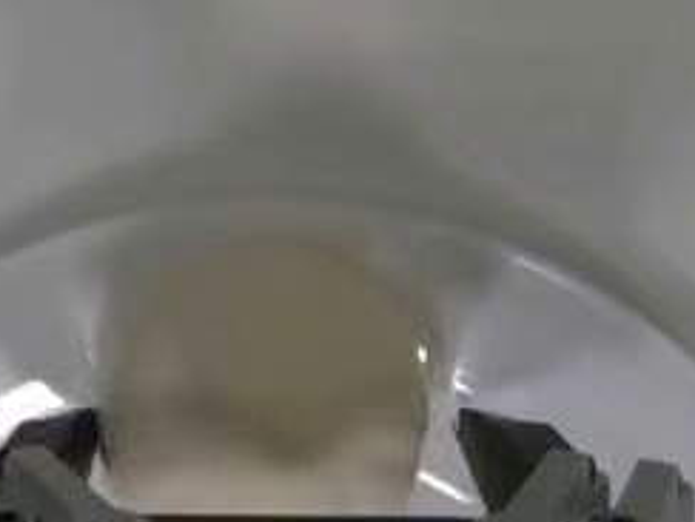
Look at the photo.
Operator: From this vantage point, how far off is the point at (209, 78)?
Robot: It's about 10.1 in away.
Operator: Give the depth of the point at (103, 229) relative to the camera.
Robot: 8.7 in from the camera.
Operator: How far into the scene is the point at (499, 269), counting from the camera?
Robot: About 9.7 in from the camera.
Operator: Depth ordering question: the point at (138, 283) in front of the point at (448, 172) relative to the camera?
Robot: Yes
Operator: Tell me how far into the scene the point at (425, 363) sits, measured from the camera.
Robot: Around 9.5 in.
